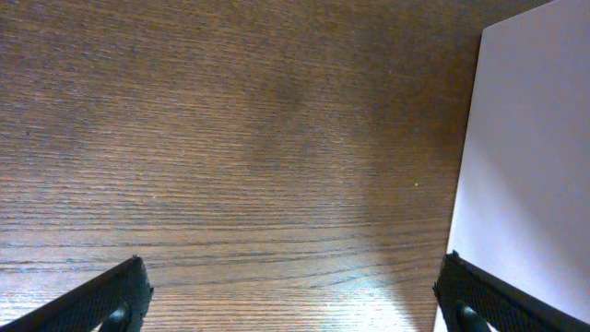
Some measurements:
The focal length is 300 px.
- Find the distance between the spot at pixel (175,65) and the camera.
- 5.3 inches
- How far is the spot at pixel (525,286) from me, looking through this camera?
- 4.9 inches
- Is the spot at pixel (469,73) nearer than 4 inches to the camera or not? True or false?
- False
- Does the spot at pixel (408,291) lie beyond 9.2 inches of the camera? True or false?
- False
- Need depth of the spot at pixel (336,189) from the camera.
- 6.2 inches
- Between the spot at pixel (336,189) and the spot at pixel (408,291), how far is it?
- 3.0 inches
